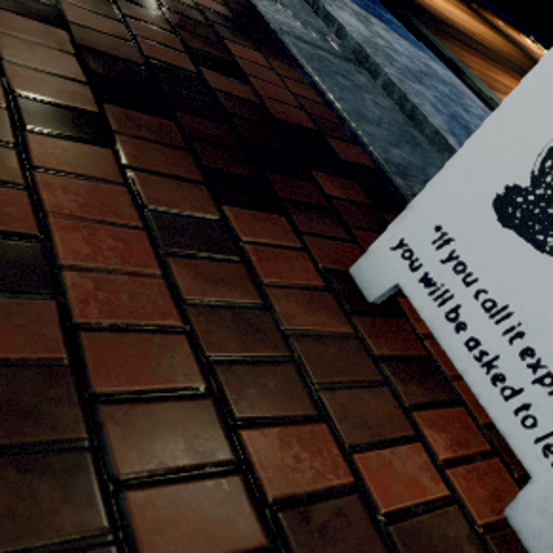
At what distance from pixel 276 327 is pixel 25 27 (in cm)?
102

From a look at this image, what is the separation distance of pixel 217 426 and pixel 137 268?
0.34 m

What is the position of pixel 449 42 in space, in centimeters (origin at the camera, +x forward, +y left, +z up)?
(496, -144, 191)

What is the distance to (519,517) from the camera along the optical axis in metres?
0.99

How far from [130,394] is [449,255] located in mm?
674

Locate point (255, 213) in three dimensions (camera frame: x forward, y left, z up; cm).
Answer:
(145, 4, 14)

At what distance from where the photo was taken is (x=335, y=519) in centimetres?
88

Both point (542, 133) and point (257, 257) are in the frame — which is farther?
point (257, 257)

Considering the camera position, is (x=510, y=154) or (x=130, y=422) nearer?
(x=130, y=422)

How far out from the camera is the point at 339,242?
154 cm

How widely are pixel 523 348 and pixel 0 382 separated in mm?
828

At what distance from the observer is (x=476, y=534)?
995 mm

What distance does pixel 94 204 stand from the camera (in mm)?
1190

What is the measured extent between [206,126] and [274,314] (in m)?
0.70

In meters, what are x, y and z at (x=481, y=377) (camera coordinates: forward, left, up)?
(1.10, -0.39, -0.19)

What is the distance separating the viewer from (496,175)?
1173 mm

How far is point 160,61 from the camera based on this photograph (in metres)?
1.88

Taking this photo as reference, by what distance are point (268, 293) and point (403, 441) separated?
0.40 meters

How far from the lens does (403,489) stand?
0.99 metres

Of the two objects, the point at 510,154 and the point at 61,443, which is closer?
the point at 61,443

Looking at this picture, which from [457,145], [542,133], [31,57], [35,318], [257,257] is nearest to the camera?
[35,318]

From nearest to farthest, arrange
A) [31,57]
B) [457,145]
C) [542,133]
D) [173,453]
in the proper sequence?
[173,453] < [542,133] < [31,57] < [457,145]

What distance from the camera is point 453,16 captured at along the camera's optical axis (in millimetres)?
6752
